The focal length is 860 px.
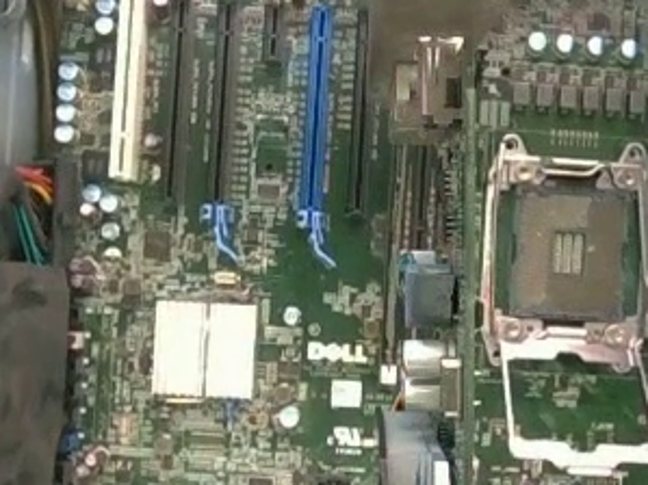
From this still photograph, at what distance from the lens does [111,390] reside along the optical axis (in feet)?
1.248

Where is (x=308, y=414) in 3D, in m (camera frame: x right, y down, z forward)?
(-0.006, 0.077, 0.376)

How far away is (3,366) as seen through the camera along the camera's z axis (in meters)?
0.300

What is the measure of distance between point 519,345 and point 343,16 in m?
0.165

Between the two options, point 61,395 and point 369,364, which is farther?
point 369,364

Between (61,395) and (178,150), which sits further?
(178,150)

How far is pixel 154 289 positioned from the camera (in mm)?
382

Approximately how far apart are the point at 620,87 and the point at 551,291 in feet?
0.317

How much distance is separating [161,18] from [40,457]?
0.194 metres

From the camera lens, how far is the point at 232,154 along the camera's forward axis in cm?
38.4

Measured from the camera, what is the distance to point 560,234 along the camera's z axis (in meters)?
0.375

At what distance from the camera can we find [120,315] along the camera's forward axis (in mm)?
382

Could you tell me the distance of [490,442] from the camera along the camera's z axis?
37.2 centimetres

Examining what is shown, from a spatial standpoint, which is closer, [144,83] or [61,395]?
[61,395]

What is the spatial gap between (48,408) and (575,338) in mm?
222

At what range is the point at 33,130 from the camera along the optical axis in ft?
1.244

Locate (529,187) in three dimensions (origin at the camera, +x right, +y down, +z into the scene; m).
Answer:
(0.092, -0.024, 0.377)

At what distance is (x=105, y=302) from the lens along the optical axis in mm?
382

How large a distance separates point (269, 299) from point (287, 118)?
0.081 meters

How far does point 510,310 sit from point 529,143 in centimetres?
7.5

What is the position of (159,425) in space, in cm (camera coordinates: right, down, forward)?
(-7.3, 8.1, 37.9)
